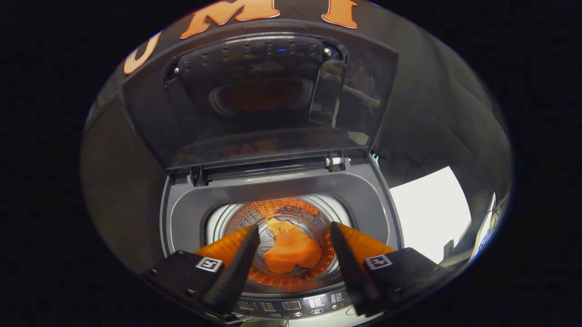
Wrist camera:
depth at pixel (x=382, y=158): 100.0 cm.
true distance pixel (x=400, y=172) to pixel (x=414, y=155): 20.1 cm.
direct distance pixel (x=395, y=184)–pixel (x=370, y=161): 102.2 cm.
